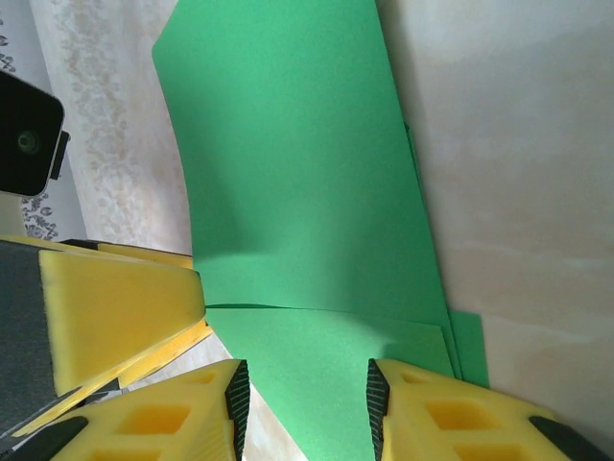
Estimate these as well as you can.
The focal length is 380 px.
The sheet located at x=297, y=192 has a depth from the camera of 4.0 inches.
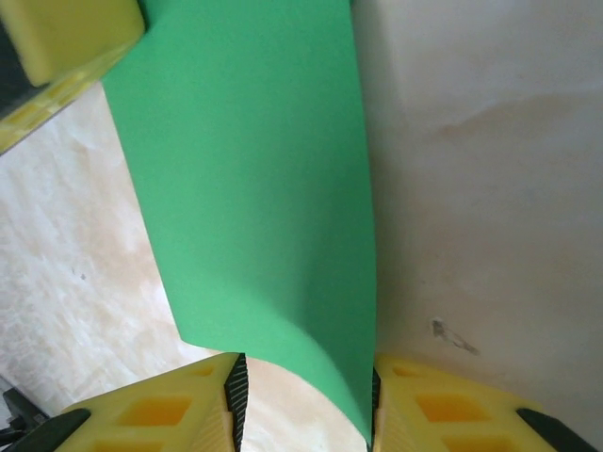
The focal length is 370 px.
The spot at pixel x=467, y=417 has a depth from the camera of 2.7 inches.
